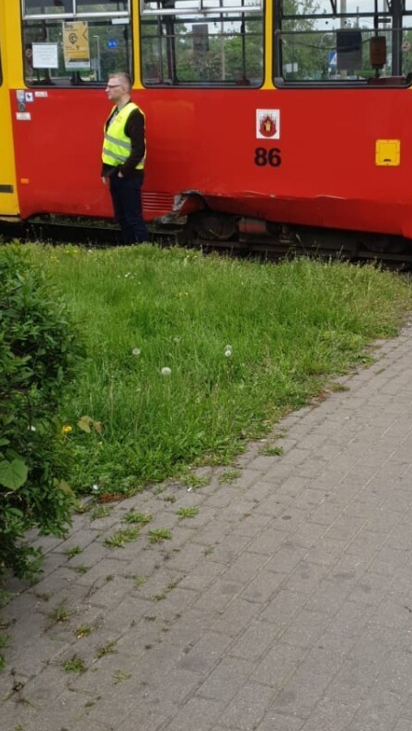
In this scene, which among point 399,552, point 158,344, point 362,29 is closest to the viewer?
point 399,552

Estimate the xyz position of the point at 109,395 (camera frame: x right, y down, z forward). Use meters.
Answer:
(-0.53, 0.16, 5.80)

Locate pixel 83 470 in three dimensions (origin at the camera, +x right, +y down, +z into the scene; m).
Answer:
(-0.59, 0.50, 5.03)

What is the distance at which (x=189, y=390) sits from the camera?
611 centimetres

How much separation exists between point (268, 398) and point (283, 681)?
113 inches

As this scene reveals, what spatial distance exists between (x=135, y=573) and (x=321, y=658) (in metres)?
0.93

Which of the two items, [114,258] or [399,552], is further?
[114,258]

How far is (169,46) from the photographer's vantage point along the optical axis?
10.4m

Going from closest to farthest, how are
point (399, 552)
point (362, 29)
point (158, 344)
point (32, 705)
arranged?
point (32, 705), point (399, 552), point (158, 344), point (362, 29)

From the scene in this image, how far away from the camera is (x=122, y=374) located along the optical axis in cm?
631

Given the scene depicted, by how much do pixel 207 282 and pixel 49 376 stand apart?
4.66 m

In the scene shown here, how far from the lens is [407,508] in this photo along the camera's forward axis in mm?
4716

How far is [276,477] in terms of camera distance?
5124 mm

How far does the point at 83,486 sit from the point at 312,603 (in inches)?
57.0

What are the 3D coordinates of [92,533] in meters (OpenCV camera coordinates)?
(-0.49, 0.72, 4.53)

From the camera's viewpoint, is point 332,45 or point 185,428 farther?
point 332,45

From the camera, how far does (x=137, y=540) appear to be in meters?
4.45

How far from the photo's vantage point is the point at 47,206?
11754 millimetres

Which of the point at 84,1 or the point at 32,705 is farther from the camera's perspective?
the point at 84,1

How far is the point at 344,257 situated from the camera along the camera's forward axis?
10.5 meters

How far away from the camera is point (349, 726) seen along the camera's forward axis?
318cm

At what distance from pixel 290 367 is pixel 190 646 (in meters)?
3.24

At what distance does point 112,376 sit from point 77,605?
2.41 m
